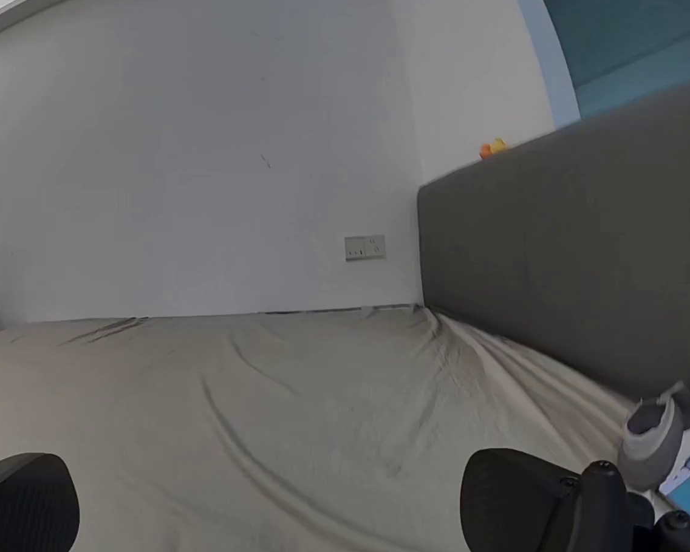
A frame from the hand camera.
Does the point at (196,486) appear closer to the camera than the point at (235,307) in this picture? (yes/no) Yes
Which is the closer of the two, the point at (310,304) or the point at (430,378)? The point at (430,378)
Range to the point at (184,50) in m? 1.25m
